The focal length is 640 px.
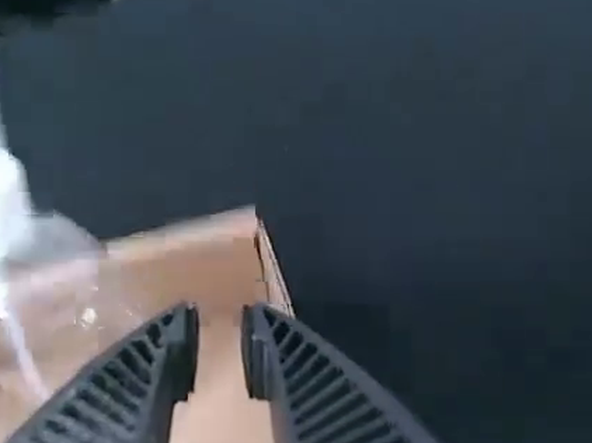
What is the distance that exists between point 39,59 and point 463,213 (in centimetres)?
21.9

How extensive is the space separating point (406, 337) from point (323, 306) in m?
0.031

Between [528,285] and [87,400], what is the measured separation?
0.167 metres

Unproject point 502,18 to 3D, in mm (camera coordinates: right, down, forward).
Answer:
(92, -91, 291)

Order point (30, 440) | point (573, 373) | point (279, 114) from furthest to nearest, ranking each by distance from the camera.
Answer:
point (279, 114) > point (573, 373) > point (30, 440)

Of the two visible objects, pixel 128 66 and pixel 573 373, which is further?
pixel 128 66

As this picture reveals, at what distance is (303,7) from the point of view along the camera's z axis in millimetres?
313

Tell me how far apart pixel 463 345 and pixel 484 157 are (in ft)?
0.258

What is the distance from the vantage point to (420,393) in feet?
0.683

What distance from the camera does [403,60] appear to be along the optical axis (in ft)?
0.940

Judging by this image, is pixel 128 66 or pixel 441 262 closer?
pixel 441 262

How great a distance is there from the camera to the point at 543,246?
23.1 centimetres

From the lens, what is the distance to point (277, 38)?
0.998 feet

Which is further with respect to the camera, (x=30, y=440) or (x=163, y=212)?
(x=163, y=212)

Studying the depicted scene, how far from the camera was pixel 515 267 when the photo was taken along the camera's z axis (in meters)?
0.228

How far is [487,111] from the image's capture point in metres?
0.265

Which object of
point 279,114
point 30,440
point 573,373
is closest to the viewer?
point 30,440

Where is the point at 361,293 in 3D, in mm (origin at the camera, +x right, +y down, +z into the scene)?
(23, 26, 229)

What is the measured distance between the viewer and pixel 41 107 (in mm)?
298

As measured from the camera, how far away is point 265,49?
301mm

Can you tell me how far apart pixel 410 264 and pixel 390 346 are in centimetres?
3.3

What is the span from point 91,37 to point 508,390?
0.254 meters

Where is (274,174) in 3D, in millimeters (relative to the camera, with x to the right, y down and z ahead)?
(-9, -19, 261)
